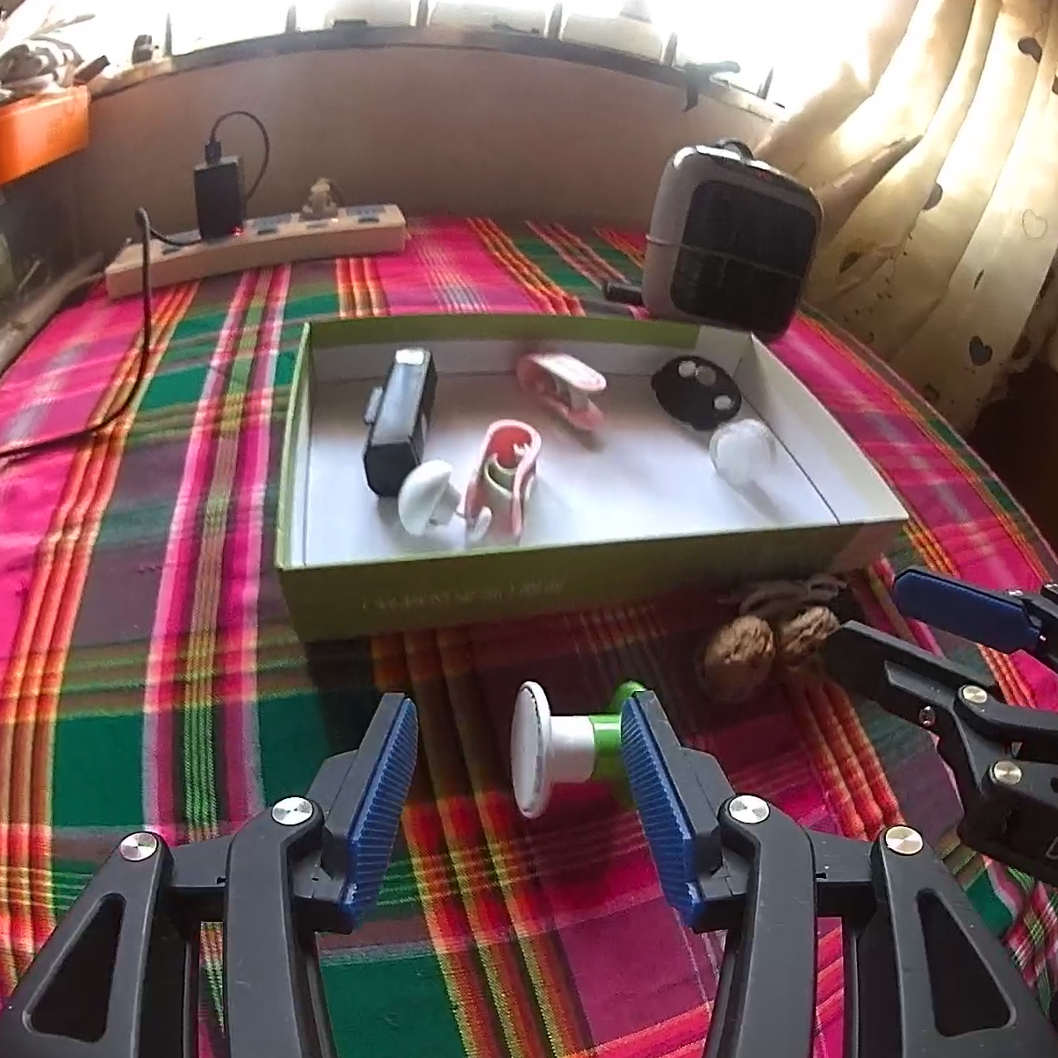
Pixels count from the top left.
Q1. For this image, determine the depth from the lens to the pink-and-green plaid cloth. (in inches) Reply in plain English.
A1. Measured from the camera, the pink-and-green plaid cloth is 5.4 inches away.

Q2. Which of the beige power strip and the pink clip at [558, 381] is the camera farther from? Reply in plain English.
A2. Of the beige power strip and the pink clip at [558, 381], the more distant from the viewpoint is the beige power strip.

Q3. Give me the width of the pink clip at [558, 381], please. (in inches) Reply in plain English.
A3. Measured across, the pink clip at [558, 381] comes to 1.0 inches.

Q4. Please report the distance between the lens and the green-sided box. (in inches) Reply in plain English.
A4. The photo places the green-sided box at a depth of 8.3 inches.

